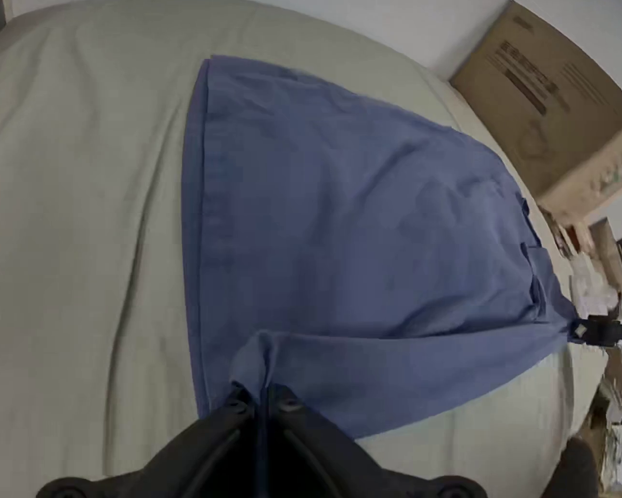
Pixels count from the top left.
**Pixel column 312, row 151 closer than 0.1 meters to the lens?**
no

**How far into the scene is pixel column 237, row 249, counting from the camera?**
0.177 meters

**Along the viewing direction, how far away is pixel column 123, row 433?**
0.093 meters

